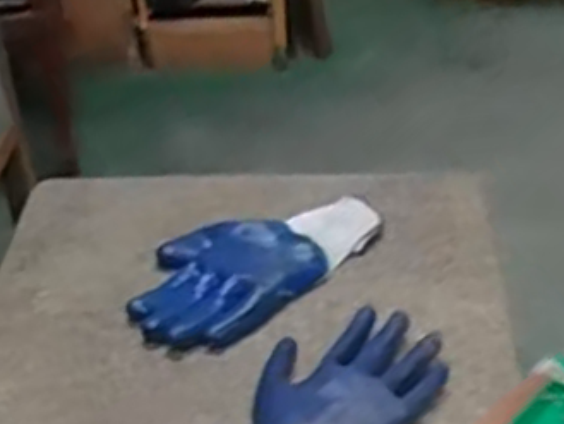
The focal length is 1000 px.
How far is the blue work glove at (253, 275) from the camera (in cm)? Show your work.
Edges: (134, 325), (371, 207)
Actual span ~ 21.8 cm
Apparent span = sqrt((371 - 134)**2 + (325 - 207)**2) = 265 px
Distance = focal length * actual span / apparent span = 1000 * 21.8 / 265 = 82.3 cm
